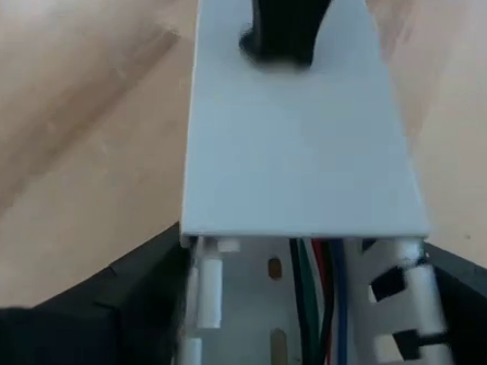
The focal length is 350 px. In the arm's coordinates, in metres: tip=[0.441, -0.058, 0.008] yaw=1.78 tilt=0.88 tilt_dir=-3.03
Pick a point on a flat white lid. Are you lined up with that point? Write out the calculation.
Flat white lid: pixel (298, 143)
Where the gripper would land if it went straight down: (284, 239)
Offset right in the image ≈ -0.003 m
Offset up in the image ≈ 0.008 m
Image right, in the arm's axes = (cos(yaw), sin(yaw)) = (cos(1.78), sin(1.78)) = (-0.208, 0.978)
Image up, in the arm's axes = (-sin(yaw), cos(yaw)) = (-0.978, -0.208)
Move = offset right × image right + offset up × image up = -0.003 × (-0.208, 0.978) + 0.008 × (-0.978, -0.208) = (-0.007, -0.005) m
Target = tip + move = (0.441, -0.058) + (-0.007, -0.005) = (0.434, -0.063) m
Distance to move = √((-0.007)² + (-0.005)²) = 0.009 m
Lined up (within 0.02 m)? 0.009 < 0.02, so yes
